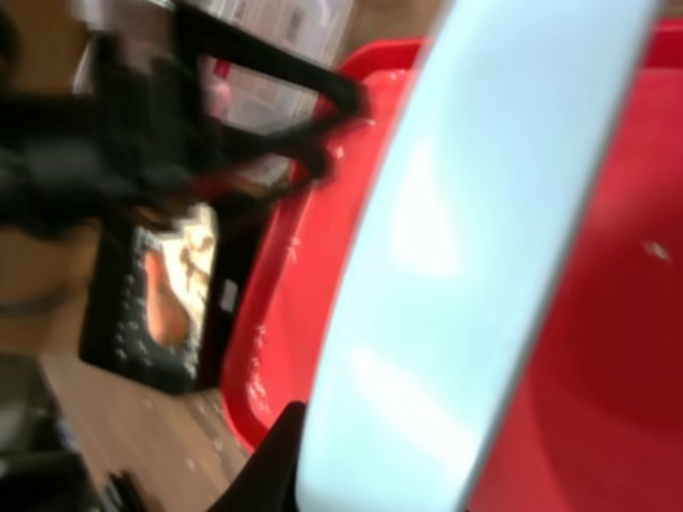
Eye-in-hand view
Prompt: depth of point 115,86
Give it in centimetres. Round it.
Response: About 16 cm.

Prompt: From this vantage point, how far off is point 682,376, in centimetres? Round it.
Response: About 18 cm.

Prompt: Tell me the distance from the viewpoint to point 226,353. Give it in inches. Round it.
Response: About 14 in.

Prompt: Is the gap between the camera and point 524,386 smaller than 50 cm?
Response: Yes.

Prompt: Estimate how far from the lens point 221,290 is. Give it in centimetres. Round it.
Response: About 36 cm.

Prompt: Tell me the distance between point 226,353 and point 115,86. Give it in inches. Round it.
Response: About 10 in.

